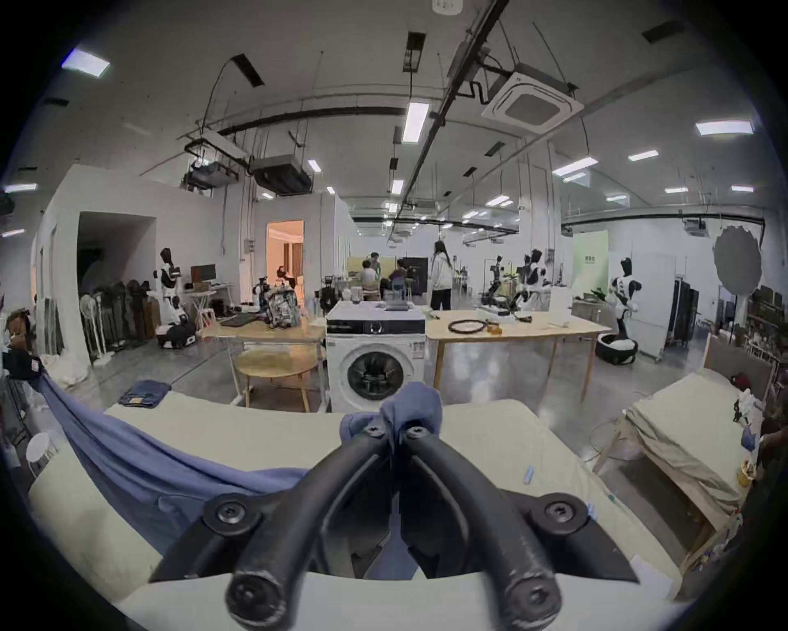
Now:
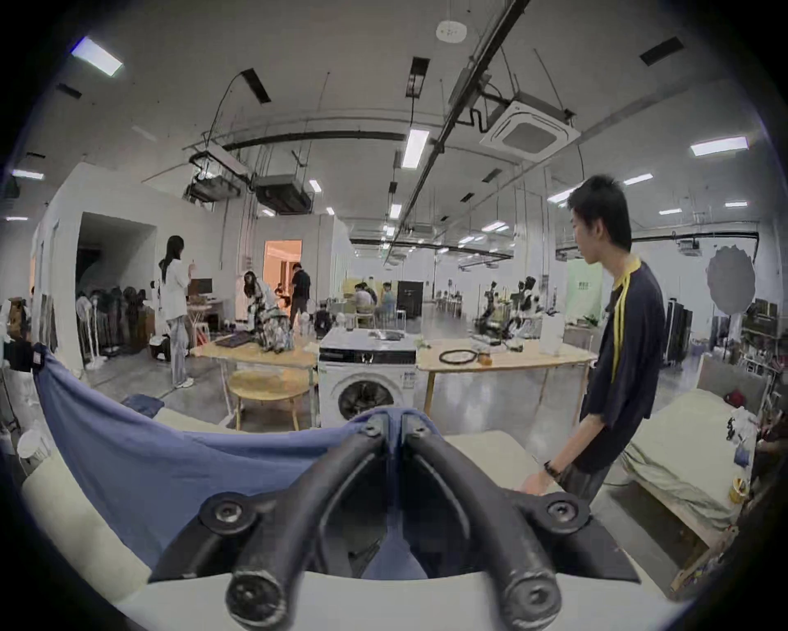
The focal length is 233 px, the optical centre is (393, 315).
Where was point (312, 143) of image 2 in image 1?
[309, 122]
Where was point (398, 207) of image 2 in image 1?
[399, 183]
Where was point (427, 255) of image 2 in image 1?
[430, 231]
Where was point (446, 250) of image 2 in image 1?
[450, 226]
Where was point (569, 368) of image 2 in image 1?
[576, 342]
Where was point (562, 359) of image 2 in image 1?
[571, 330]
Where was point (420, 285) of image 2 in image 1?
[425, 261]
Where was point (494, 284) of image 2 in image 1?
[499, 258]
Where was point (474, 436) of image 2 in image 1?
[484, 407]
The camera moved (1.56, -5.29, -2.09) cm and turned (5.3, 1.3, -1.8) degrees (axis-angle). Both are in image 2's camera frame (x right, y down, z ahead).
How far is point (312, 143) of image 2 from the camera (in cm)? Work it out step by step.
Same point in image 1: (309, 122)
Lens distortion: too large to triangulate
Depth ~ 498.1 cm
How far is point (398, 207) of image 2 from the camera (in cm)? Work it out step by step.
Same point in image 1: (399, 183)
Lens distortion: too large to triangulate
Depth ~ 647.4 cm
